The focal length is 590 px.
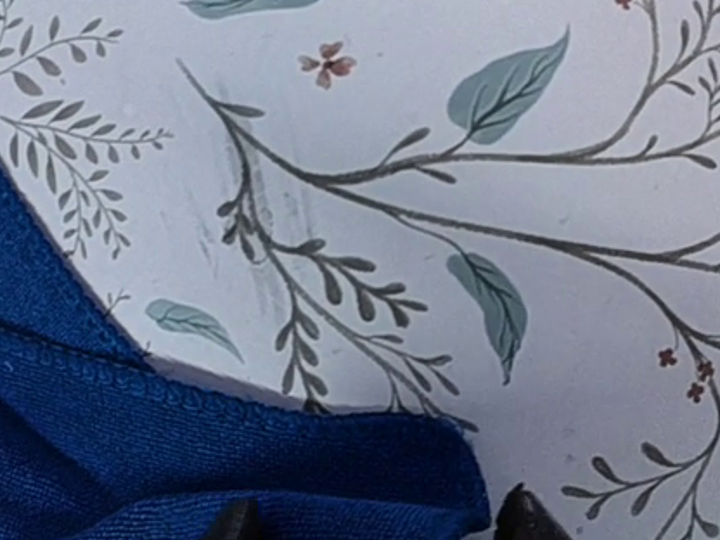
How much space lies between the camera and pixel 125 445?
125 millimetres

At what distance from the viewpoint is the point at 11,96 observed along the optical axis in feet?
0.438

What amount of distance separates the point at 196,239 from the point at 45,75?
6.3 cm

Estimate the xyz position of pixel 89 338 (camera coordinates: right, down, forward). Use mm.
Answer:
(-63, 17, 127)

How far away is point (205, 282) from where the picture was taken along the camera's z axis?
125 mm

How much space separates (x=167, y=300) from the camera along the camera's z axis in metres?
0.126

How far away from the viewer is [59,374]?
0.417 ft

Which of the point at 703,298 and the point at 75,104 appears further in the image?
the point at 75,104

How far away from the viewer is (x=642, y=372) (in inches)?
4.41

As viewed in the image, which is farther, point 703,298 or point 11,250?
point 11,250

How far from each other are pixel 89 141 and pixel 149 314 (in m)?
0.044

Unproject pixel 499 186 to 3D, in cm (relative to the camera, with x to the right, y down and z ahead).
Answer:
(2.8, -1.7, 11.6)

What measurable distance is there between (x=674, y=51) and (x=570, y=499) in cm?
10.0

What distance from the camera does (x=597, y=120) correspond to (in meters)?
0.113

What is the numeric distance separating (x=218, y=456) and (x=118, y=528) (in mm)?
29

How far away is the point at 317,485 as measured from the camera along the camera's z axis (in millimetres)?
119

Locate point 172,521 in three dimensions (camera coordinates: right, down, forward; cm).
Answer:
(-4.0, 5.4, 11.5)

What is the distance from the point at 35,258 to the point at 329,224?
0.243 ft

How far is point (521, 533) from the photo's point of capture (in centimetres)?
8.1

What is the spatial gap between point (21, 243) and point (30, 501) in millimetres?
63

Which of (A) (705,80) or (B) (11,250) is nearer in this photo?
(A) (705,80)
